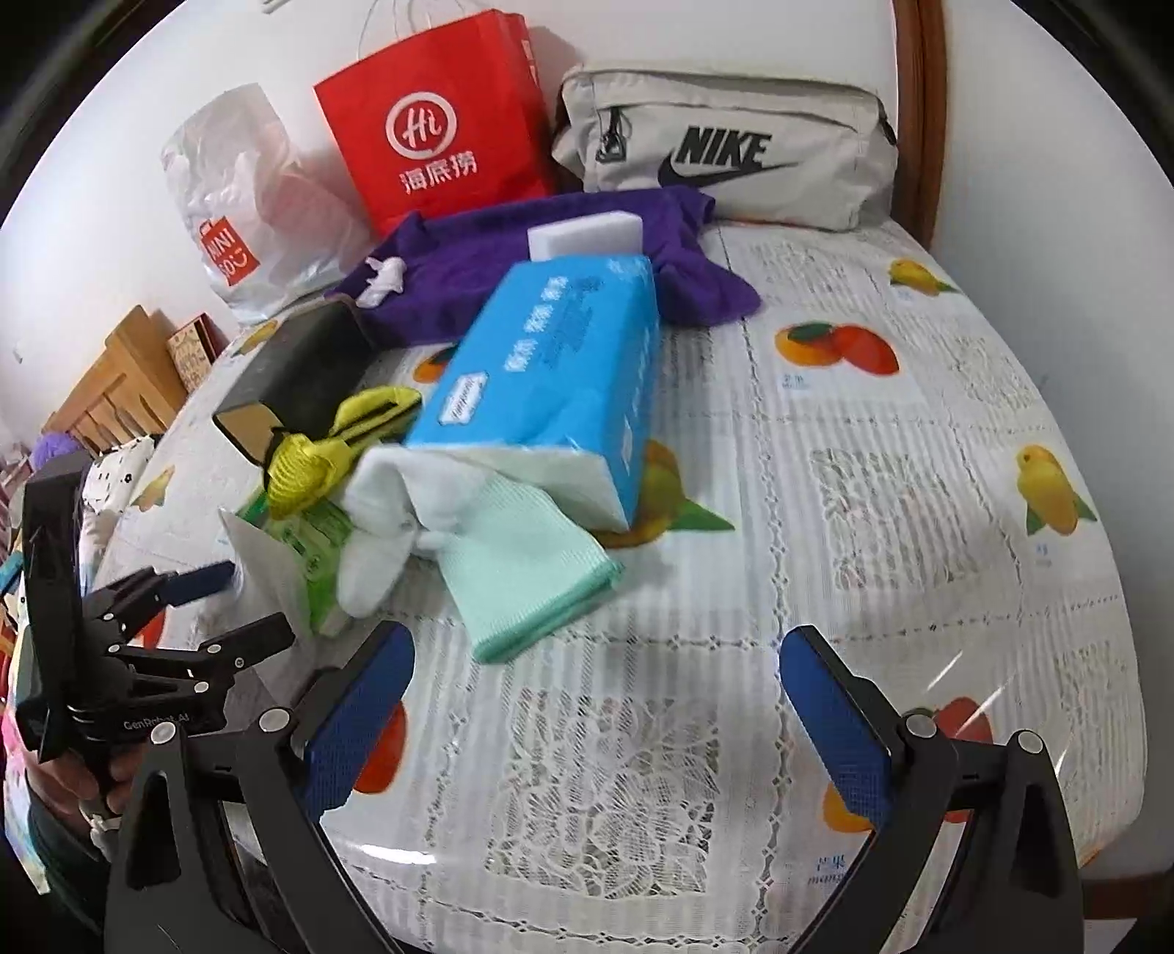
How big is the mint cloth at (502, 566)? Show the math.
Actual size ≈ 5.8 cm
Opposite edges: (461, 525), (562, 626)
Size in the image = √((562 − 461)² + (626 − 525)²) = 143 px
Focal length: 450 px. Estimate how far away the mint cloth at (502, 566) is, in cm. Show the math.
Depth = focal length × actual size / size in the image = 450 × 5.8 / 143 = 18.3 cm
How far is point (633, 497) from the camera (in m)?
0.196
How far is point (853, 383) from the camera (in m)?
0.226
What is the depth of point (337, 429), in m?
0.237
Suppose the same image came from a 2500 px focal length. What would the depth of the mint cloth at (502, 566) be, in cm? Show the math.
Depth = focal length × actual size / size in the image = 2500 × 5.8 / 143 = 101.4 cm
